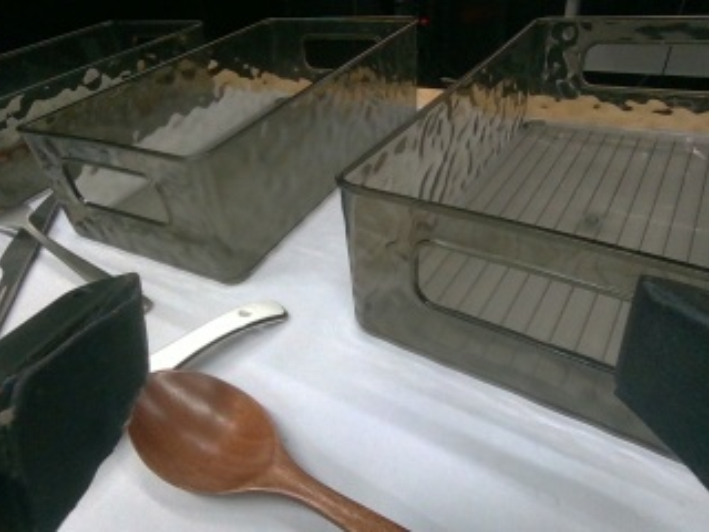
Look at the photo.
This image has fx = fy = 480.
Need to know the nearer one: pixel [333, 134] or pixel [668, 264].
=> pixel [668, 264]
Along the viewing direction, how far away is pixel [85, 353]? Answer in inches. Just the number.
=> 2.6
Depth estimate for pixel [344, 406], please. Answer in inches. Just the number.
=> 7.6
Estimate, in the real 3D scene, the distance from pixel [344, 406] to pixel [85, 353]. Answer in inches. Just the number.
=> 5.4
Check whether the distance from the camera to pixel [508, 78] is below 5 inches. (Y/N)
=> N
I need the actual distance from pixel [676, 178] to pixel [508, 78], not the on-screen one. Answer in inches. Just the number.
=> 4.7
